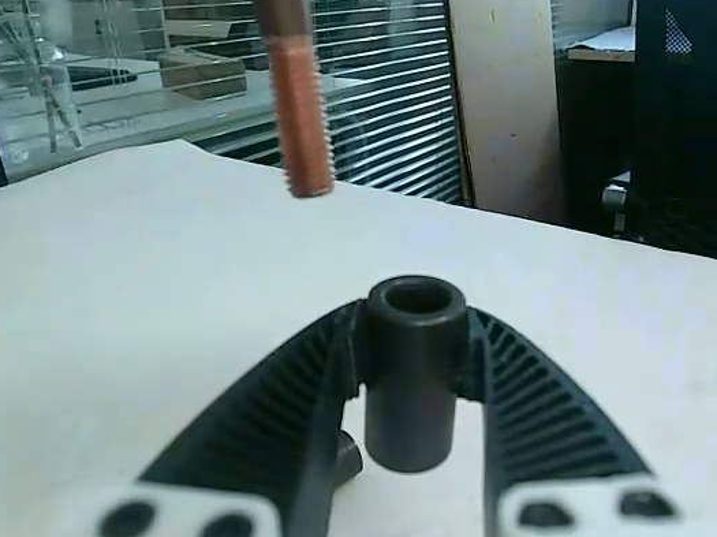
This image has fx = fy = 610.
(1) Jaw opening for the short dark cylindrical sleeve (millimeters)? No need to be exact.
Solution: Probably around 17 mm.
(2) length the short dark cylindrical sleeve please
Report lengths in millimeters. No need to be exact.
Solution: It's 41 mm long.
